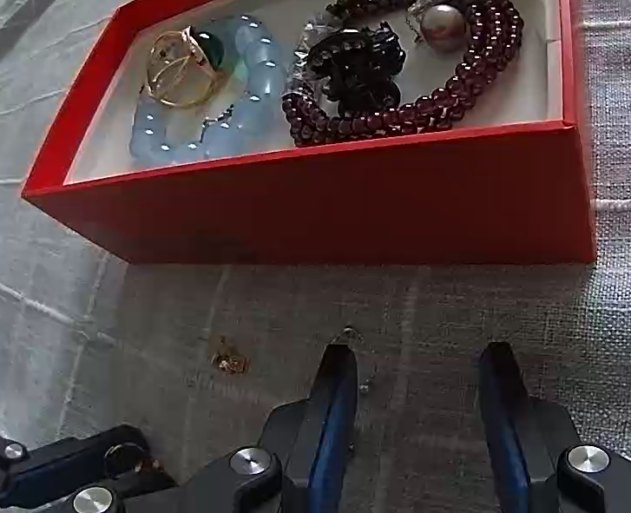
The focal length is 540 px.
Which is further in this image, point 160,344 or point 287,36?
point 160,344

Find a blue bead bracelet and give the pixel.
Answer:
(242,108)

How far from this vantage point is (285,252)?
0.513 feet

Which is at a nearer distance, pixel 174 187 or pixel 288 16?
pixel 174 187

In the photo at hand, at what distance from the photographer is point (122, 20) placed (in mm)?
200

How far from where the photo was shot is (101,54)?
0.642 ft

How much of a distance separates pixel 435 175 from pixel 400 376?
0.06m

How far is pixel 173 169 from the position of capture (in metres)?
0.12

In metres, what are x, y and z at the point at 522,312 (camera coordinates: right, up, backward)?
(0.050, -0.014, -0.123)

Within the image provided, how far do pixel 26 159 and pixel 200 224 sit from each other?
9.65 inches

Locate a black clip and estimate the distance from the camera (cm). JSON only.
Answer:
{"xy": [355, 65], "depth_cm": 12.6}

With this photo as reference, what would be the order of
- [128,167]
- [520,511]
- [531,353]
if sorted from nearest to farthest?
[520,511], [531,353], [128,167]

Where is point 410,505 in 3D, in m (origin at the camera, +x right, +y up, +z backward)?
(0.021, -0.062, -0.121)

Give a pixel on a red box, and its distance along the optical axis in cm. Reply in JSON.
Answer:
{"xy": [381, 204], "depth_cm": 11.6}

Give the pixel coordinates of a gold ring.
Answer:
(181, 69)

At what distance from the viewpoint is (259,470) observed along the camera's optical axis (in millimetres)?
81

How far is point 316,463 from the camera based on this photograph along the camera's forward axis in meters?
0.08

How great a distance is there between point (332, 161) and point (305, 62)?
0.160ft

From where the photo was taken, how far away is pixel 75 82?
18.6 centimetres

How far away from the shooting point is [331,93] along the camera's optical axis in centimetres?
13.2

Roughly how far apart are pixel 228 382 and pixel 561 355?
9.8cm
